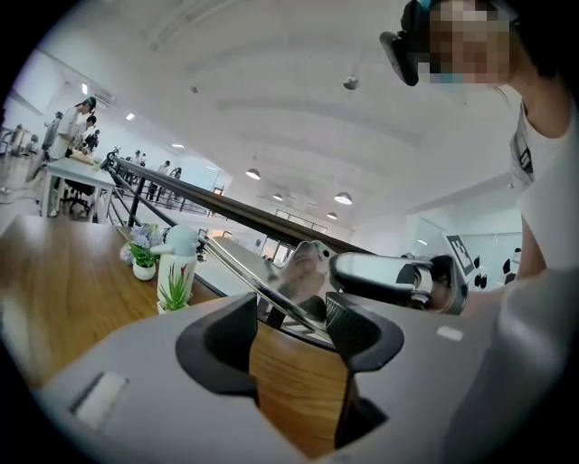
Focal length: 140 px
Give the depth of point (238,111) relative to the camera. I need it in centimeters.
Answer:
Roughly 280.7 centimeters.
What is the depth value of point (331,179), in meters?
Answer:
Roughly 4.142 meters.
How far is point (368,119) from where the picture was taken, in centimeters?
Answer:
Roughly 200.8 centimeters.
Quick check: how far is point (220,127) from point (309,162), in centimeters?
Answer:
Roughly 286.3 centimeters.
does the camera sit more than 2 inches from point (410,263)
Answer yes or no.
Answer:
Yes.
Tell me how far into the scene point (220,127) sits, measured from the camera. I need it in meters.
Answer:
Roughly 3.142 meters.
